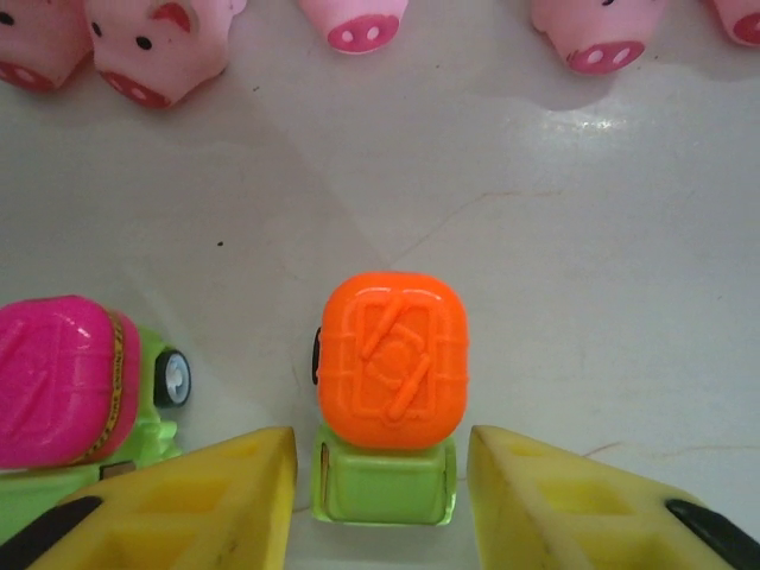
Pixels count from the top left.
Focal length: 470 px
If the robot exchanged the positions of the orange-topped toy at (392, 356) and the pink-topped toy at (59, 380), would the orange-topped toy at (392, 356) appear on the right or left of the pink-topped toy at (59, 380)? Left.
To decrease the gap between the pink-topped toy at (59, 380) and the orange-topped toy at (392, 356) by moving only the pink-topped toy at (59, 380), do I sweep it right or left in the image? Right.
